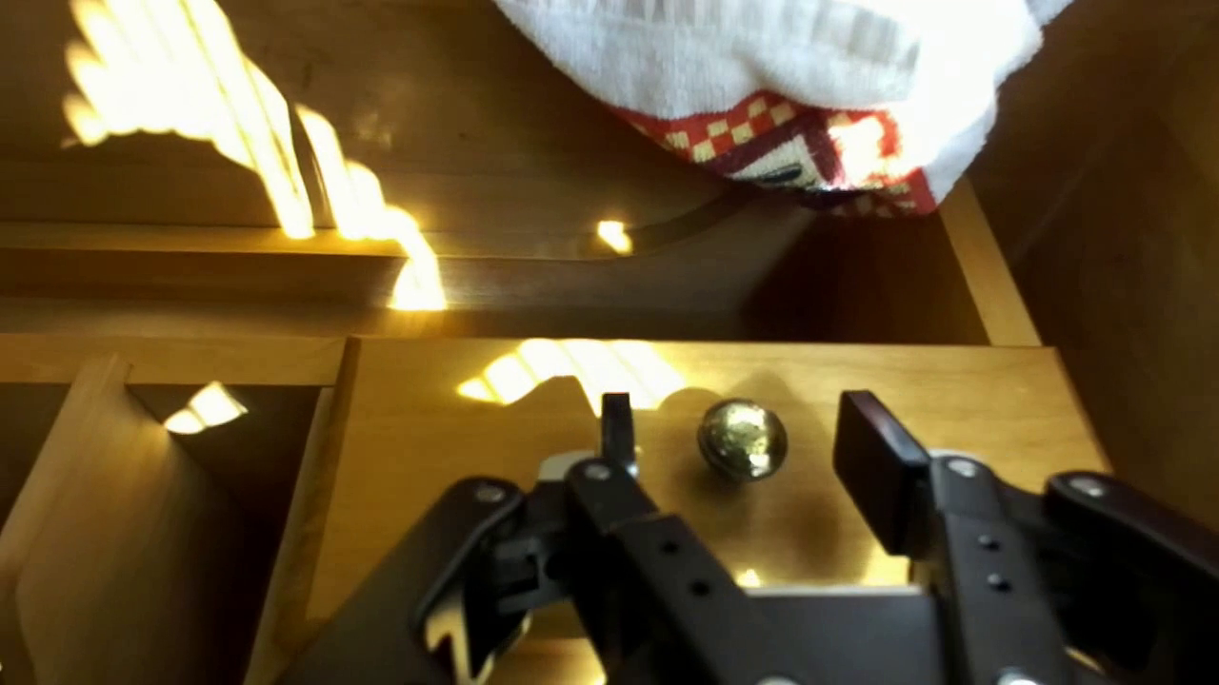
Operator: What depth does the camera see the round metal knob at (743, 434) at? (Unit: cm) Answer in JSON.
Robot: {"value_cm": 17.3}
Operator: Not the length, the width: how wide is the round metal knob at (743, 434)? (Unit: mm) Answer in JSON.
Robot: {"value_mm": 23}
